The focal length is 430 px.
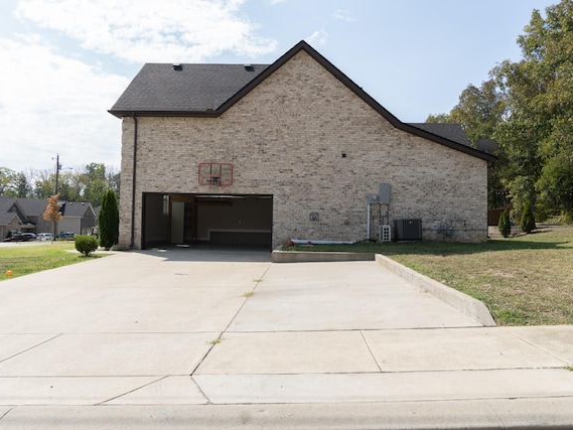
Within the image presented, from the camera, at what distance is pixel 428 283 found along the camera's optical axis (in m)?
8.09

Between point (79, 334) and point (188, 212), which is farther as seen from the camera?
point (188, 212)

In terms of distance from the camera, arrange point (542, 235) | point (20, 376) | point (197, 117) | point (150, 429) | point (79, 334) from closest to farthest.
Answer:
point (150, 429), point (20, 376), point (79, 334), point (197, 117), point (542, 235)

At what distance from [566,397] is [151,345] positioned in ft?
14.5

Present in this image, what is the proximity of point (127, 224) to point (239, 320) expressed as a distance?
45.0ft

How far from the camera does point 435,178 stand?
18.0m

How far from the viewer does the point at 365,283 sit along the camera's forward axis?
9455 mm

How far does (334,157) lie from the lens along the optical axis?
18080 mm

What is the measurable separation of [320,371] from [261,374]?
1.99 ft

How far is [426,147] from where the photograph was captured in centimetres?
1804

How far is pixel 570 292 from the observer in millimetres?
7076

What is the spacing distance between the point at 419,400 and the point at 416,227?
48.5ft

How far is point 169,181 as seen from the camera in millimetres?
18479

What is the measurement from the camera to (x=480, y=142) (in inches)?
1116

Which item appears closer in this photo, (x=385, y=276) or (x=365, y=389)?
(x=365, y=389)

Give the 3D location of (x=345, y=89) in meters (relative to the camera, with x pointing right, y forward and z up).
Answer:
(2.54, 18.24, 5.38)

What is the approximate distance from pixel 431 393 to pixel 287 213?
14.5 meters

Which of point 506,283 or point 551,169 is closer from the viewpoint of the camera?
point 506,283

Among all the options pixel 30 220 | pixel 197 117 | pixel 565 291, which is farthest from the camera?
pixel 30 220

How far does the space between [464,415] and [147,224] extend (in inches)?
748

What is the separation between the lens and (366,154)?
18050 millimetres

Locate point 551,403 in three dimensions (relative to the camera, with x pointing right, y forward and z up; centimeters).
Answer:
(218, 351, -155)

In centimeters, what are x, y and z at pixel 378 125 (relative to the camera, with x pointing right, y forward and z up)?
(389, 1810, 380)
